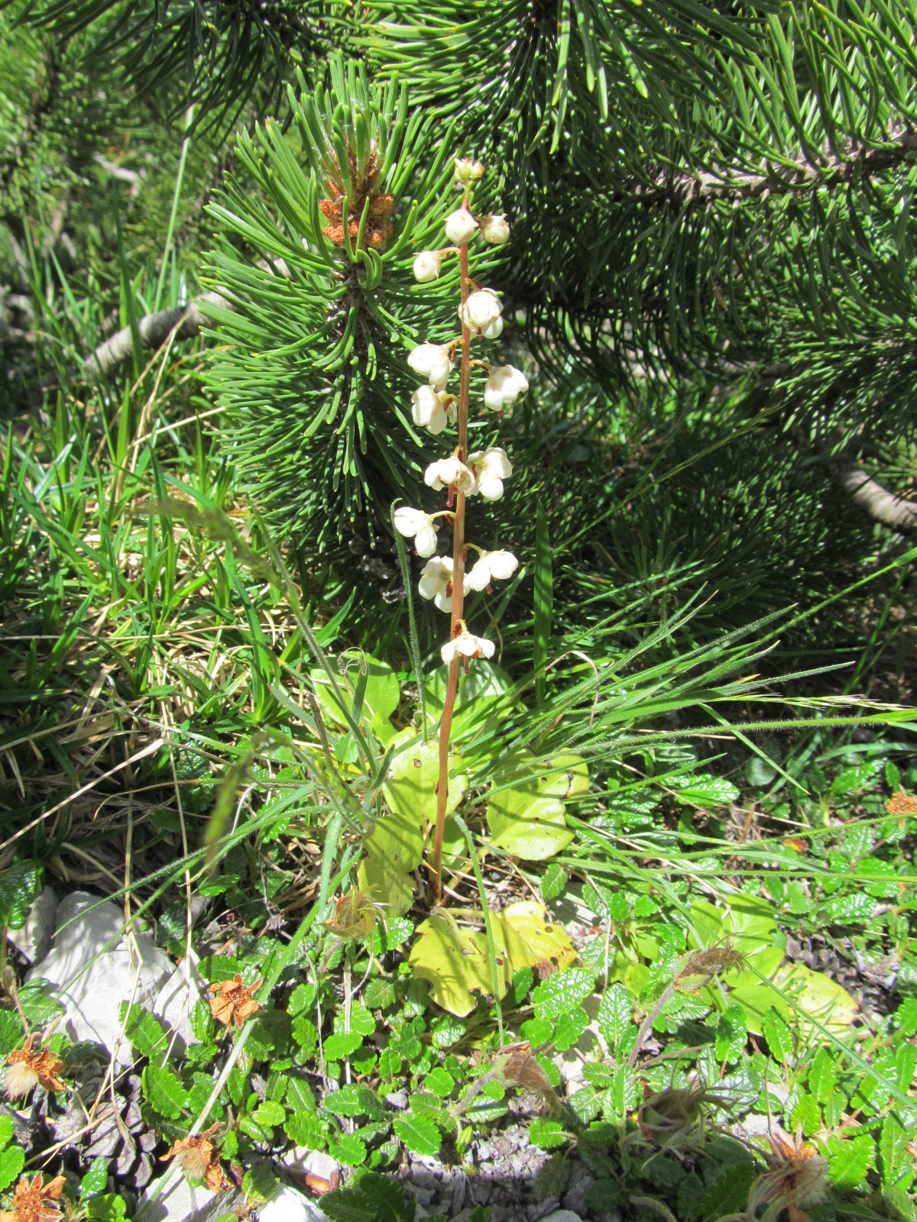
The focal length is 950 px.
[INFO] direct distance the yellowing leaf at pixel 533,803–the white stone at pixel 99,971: 14.1 centimeters
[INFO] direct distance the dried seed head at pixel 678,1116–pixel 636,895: 6.5 centimeters
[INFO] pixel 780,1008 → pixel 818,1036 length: 1.4 centimeters
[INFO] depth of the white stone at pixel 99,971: 27.9 centimeters
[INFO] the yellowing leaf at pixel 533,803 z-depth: 31.0 centimeters
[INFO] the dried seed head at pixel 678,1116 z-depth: 27.8 centimeters
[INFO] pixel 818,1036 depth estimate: 30.0 centimeters
